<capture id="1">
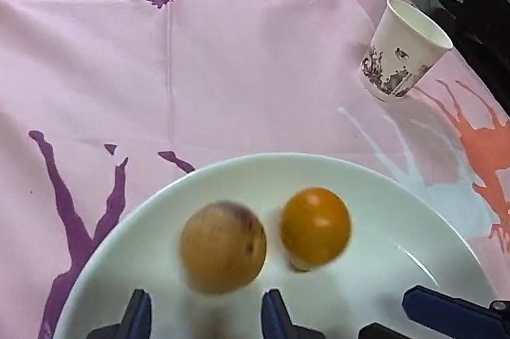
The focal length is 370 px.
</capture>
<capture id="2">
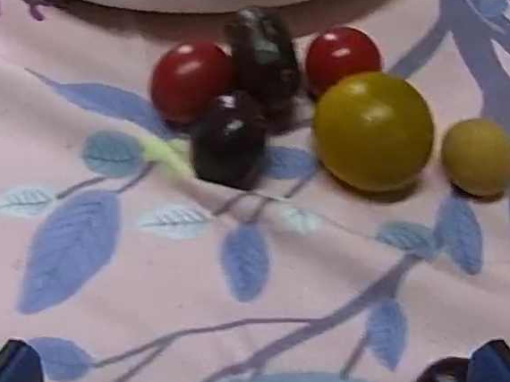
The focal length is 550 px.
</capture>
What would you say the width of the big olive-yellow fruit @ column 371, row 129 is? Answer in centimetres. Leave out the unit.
3.9

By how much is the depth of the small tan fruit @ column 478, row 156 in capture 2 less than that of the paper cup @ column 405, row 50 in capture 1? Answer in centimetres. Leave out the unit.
8.8

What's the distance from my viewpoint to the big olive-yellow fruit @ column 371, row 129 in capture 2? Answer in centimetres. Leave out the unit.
16.5

